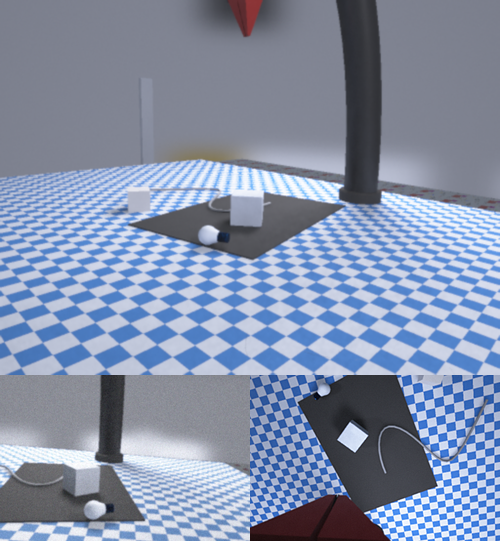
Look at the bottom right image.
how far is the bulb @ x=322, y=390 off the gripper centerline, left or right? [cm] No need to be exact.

7 cm to the left

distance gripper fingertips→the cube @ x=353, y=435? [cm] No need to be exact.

24 cm

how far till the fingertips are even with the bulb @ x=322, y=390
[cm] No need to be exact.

26 cm

